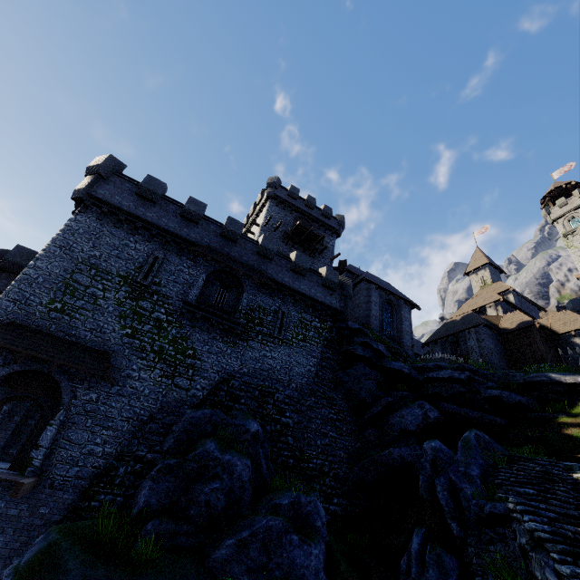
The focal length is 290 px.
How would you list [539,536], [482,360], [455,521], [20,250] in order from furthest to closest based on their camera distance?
[482,360], [20,250], [455,521], [539,536]

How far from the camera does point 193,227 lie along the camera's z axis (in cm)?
2048

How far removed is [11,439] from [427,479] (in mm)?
22121

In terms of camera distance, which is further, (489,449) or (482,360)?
(482,360)

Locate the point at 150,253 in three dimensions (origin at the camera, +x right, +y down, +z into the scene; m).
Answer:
(-8.88, -2.34, 18.52)

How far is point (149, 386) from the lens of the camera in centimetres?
1524

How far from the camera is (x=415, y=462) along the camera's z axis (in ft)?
55.0

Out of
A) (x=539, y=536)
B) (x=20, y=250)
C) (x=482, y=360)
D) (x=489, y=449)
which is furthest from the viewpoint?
(x=482, y=360)

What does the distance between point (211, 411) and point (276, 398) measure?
495 centimetres

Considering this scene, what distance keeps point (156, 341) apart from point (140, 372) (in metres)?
1.86

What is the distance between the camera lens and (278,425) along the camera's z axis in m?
17.0

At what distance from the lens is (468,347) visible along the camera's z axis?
1129 inches

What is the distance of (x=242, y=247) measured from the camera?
21812mm

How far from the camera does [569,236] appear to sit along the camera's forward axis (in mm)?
51500

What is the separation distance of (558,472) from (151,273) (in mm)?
22017

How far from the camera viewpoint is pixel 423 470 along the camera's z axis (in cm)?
1416

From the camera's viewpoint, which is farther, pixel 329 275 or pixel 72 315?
pixel 329 275

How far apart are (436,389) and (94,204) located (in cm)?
2556

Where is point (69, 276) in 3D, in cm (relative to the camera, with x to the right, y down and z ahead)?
(-1195, -71, 1570)

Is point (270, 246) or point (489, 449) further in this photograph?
point (270, 246)

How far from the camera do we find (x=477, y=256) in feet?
155

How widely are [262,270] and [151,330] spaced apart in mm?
8682

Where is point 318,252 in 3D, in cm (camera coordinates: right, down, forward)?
(340, -448, 3456)
